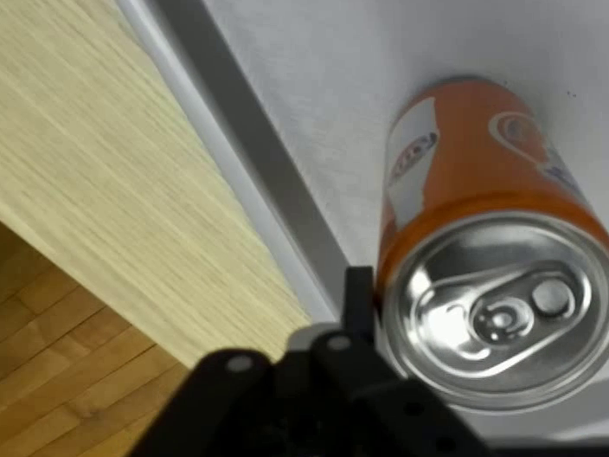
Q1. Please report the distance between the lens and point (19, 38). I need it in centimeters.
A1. About 23.3 cm from the camera.

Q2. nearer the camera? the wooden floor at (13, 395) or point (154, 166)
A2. Point (154, 166) is closer.

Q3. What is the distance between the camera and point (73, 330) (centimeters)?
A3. 124.9 cm, roughly.

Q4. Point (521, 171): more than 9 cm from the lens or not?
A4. Yep.

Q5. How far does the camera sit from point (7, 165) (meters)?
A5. Somewhere near 0.258 m.

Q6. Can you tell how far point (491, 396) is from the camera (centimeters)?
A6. About 14.6 cm.

